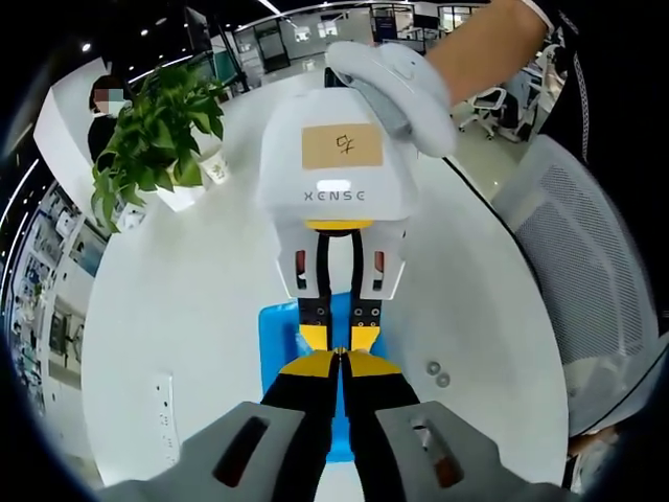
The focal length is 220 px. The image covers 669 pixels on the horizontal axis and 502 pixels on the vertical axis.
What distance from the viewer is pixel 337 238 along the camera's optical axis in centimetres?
32.1

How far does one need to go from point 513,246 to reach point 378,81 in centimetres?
32.9

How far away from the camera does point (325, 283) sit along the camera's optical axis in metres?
0.154

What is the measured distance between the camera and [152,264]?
0.375 m

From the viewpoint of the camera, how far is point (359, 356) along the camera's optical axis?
0.347ft

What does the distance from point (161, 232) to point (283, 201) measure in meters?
0.561

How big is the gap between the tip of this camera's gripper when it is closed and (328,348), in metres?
0.047

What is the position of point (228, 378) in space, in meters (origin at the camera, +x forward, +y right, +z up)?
(0.231, -0.145, -0.168)

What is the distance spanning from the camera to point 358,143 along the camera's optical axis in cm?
6.5

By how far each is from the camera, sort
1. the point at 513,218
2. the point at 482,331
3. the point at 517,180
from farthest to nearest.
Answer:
1. the point at 513,218
2. the point at 517,180
3. the point at 482,331

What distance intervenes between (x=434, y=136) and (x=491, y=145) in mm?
2277

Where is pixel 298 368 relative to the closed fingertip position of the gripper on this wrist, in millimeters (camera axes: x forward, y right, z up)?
(-29, -21, 7)

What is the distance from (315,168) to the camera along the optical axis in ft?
0.218

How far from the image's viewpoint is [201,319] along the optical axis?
284 mm

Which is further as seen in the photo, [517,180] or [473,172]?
[473,172]

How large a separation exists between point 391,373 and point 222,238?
0.378 meters

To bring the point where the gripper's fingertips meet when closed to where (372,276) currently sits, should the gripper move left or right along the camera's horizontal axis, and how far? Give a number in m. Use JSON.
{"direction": "right", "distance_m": 0.020}

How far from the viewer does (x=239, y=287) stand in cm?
30.5

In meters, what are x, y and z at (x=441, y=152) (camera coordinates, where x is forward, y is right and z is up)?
(0.072, 0.040, 0.038)

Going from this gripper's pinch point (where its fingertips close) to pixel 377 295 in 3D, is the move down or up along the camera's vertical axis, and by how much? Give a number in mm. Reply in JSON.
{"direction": "up", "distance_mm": 28}

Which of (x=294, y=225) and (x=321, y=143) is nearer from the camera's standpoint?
(x=321, y=143)

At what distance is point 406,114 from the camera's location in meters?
0.064

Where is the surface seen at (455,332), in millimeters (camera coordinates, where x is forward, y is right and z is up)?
(221, 138, -95)

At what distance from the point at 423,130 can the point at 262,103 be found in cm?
108.1

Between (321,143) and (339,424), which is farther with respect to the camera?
(339,424)

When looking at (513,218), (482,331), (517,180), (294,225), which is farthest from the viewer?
(513,218)

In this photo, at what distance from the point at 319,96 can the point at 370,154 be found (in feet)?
0.108
